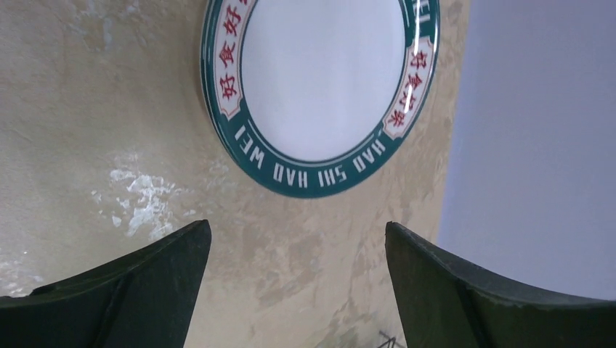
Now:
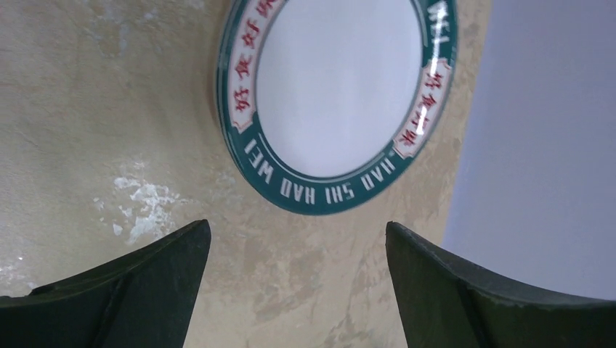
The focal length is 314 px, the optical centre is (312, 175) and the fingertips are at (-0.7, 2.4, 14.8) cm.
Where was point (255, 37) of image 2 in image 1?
[236, 24]
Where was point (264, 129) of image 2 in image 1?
[252, 115]
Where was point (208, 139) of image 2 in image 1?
[199, 129]
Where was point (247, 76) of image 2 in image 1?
[232, 63]
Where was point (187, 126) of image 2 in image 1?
[178, 116]
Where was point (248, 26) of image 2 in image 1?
[228, 13]
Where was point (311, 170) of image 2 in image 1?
[302, 155]
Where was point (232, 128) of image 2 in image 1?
[221, 115]
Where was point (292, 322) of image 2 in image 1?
[295, 307]
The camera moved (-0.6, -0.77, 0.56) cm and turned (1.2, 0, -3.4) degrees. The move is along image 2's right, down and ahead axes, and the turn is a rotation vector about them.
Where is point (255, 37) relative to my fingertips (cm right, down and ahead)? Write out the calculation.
Same point in image 1: (236, 24)
Lens distortion: small
Corrected for the turn = (236, 24) rotated by (-1.2, 0, 3.4) degrees = (246, 28)
Parallax in x = 246 − 255 = -9 px, too small to triangulate
Depth by eye ≈ 16.9 cm
Right of the camera = (x − centre x) × depth / focal length = (255 − 312) × 16.9 / 314 = -3.1 cm
Down from the camera = (y − centre y) × depth / focal length = (37 − 175) × 16.9 / 314 = -7.4 cm
Offset = (right, down, depth) − fingertips = (-3.1, -7.4, 16.9) − (-0.7, 2.4, 14.8) = (-2.4, -9.8, 2.1) cm
Would the fingertips close on that exact spot? no
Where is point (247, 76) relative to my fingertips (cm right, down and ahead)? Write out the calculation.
Same point in image 1: (232, 63)
Lens distortion: small
Corrected for the turn = (232, 63) rotated by (-1.2, 0, 3.4) degrees = (239, 66)
Parallax in y = 66 − 76 = -10 px
Pixels from centre = 66 − 175 = -109 px
Depth = (focal length × move down − pixels from centre × move ahead) / parallax = (314 × (-0.77) − (-109) × 0.56) / (-10) = (-241.78 − (-61.04)) / (-10) = -180.74 / (-10) = 18.1 cm
Right of the camera = (x − centre x) × depth / focal length = (247 − 312) × 18.1 / 314 = -3.7 cm
Down from the camera = (y − centre y) × depth / focal length = (76 − 175) × 18.1 / 314 = -5.7 cm
Offset = (right, down, depth) − fingertips = (-3.7, -5.7, 18.1) − (-0.7, 2.4, 14.8) = (-3.0, -8.1, 3.3) cm
Would the fingertips close on that exact spot? no
